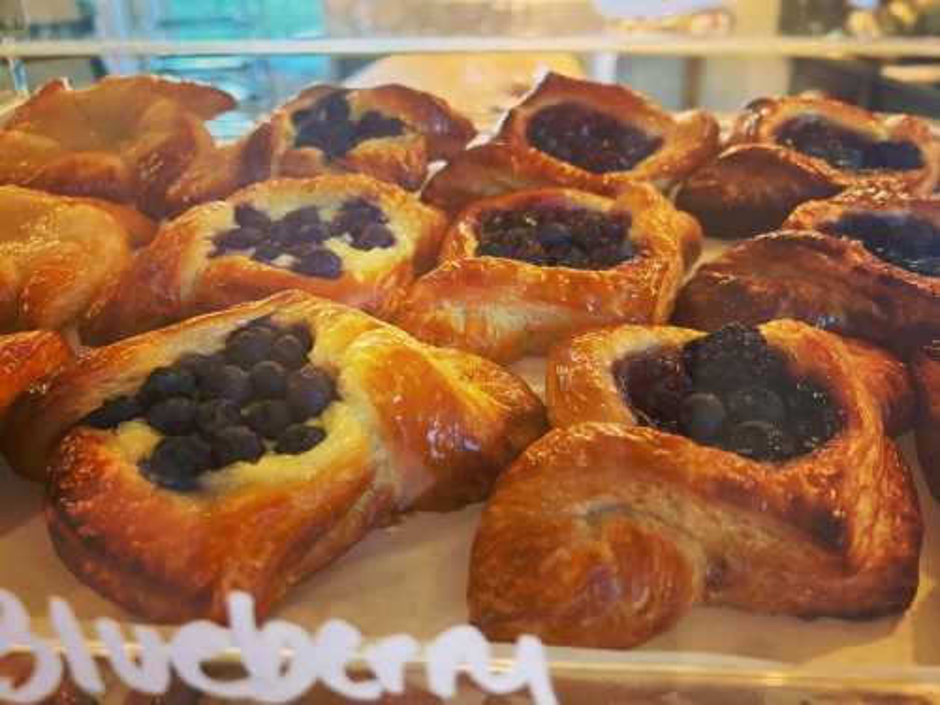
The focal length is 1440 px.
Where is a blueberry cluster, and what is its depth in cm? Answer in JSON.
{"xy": [228, 405], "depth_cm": 32.4}
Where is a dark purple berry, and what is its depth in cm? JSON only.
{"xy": [179, 463], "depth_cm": 32.0}
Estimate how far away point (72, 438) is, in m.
0.34
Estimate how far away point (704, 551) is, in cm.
33.1
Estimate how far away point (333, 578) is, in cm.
32.8
